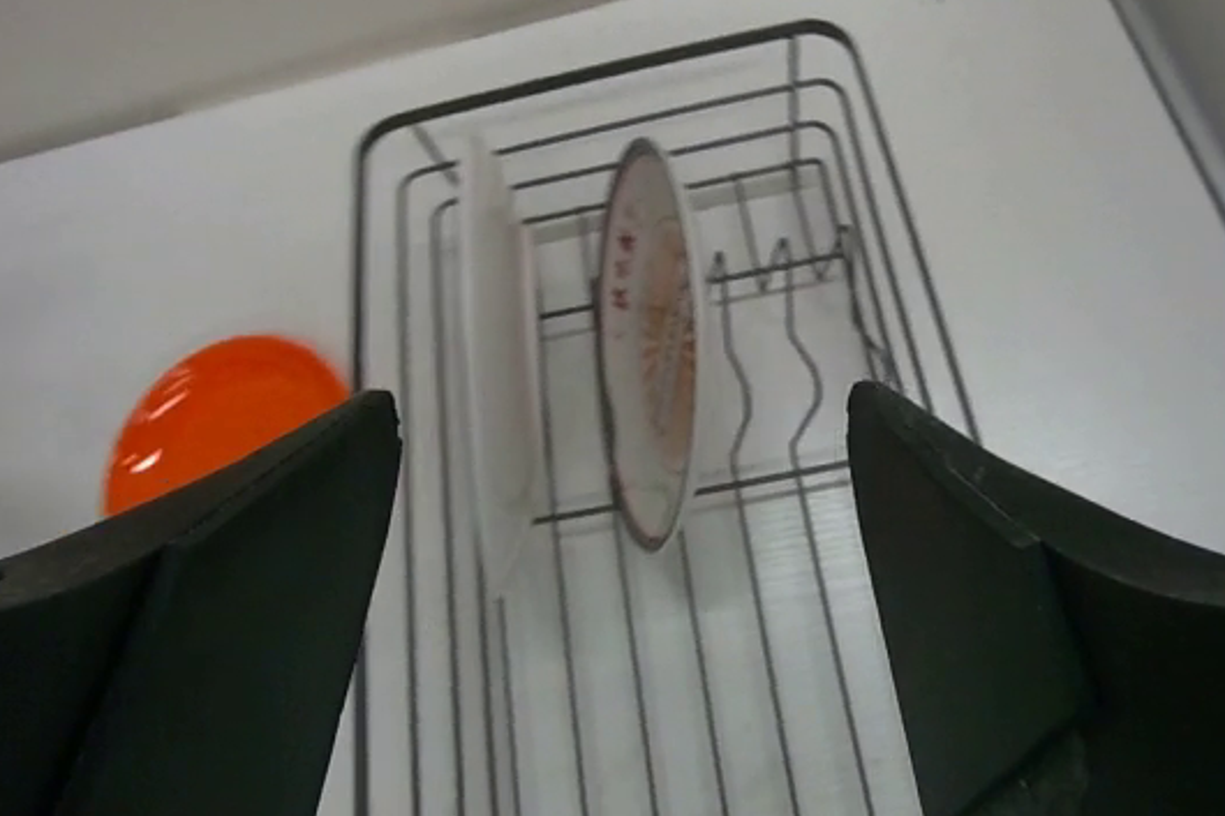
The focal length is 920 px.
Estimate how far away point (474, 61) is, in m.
0.610
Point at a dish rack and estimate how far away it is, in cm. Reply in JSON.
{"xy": [699, 685], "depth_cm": 42.3}
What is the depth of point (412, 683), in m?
0.448
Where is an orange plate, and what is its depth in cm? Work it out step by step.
Position in the image: (241, 394)
Endpoints: (111, 459), (317, 356)
Apparent size = √((317 − 111)² + (459 − 356)²) = 230 px
Real size ≈ 13.3 cm
Depth = focal length × real size ÷ apparent size = 920 × 13.3 ÷ 230 = 53.2 cm
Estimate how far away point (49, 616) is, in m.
0.065
